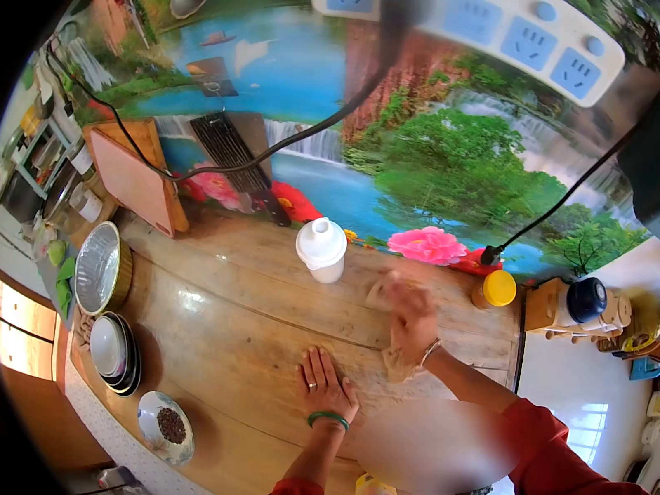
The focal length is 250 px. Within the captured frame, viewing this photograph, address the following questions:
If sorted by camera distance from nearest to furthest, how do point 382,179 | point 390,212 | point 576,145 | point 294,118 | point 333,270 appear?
point 576,145 → point 294,118 → point 382,179 → point 390,212 → point 333,270

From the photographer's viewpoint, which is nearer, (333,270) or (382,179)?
(382,179)

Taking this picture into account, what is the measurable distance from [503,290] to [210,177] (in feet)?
2.130

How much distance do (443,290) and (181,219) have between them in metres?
0.620

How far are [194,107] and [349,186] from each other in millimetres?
283

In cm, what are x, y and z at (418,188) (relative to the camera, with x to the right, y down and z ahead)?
(12.0, -8.1, 32.5)

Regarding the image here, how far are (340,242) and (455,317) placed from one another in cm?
30.4

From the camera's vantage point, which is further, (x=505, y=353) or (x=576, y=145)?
(x=505, y=353)

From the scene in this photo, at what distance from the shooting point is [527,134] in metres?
0.176

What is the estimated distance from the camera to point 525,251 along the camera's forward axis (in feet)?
1.170

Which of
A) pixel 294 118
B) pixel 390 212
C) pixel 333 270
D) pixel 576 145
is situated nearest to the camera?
pixel 576 145

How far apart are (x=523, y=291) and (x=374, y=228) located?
41.4 centimetres

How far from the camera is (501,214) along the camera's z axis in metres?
0.305

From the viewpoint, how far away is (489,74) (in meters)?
0.146

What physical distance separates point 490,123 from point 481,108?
0.021m

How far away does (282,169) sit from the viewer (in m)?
0.389

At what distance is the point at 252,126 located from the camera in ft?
0.979

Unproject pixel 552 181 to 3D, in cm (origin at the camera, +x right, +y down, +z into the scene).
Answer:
(26.2, -8.2, 20.7)

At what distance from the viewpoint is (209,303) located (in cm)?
53.5

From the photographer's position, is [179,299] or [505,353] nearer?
[505,353]

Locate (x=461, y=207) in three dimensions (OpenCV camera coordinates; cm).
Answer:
(18.6, -5.9, 32.4)

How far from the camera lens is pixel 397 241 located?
483mm

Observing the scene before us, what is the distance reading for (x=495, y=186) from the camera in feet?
0.853
